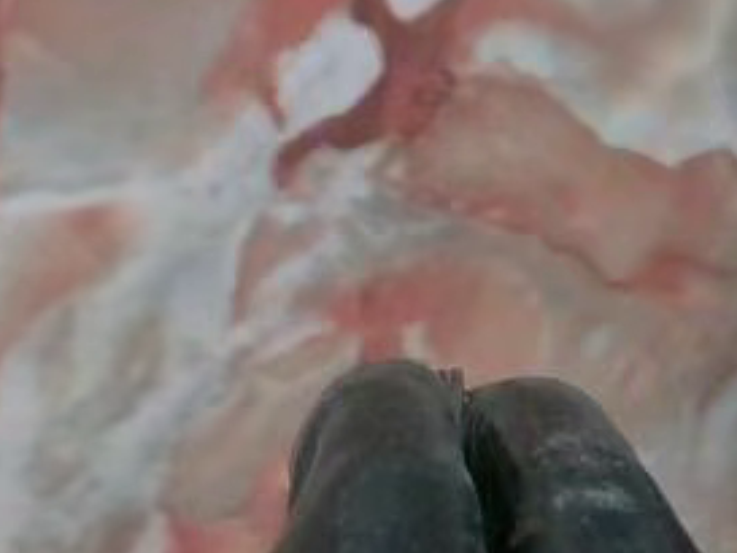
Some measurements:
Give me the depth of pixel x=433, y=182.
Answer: Pixel x=433, y=182 sits about 11.1 in away.
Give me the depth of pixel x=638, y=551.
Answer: Pixel x=638, y=551 sits about 2.6 in away.
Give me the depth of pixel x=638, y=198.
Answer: Pixel x=638, y=198 sits about 12.7 in away.
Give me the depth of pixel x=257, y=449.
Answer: Pixel x=257, y=449 sits about 11.5 in away.
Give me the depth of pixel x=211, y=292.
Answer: Pixel x=211, y=292 sits about 10.4 in away.
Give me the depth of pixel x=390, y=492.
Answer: Pixel x=390, y=492 sits about 2.7 in away.
